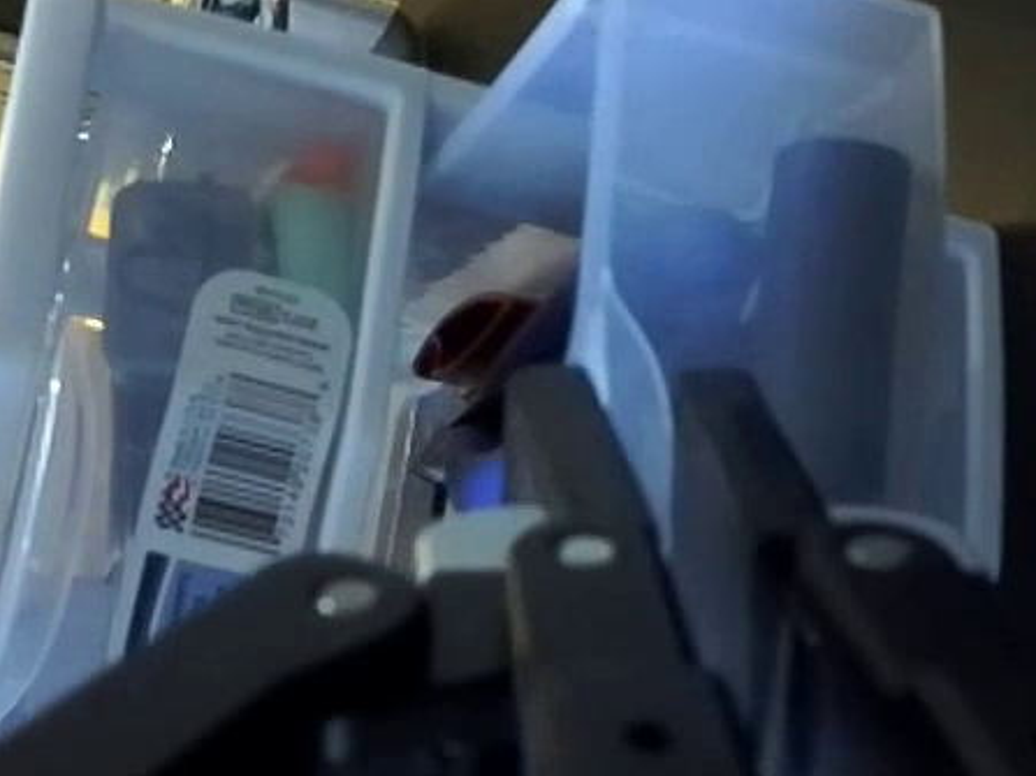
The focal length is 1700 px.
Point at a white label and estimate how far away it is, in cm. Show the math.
Pixel: (265, 357)
Endpoints: (157, 454), (316, 497)
Size in the image = √((316 − 157)² + (497 − 454)²) = 165 px
Actual size ≈ 2.9 cm
Distance from the camera = focal length × actual size ÷ size in the image = 1700 × 2.9 ÷ 165 = 29.9 cm
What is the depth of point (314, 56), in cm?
29.9
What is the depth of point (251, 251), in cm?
29.6
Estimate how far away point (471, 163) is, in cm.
29.0
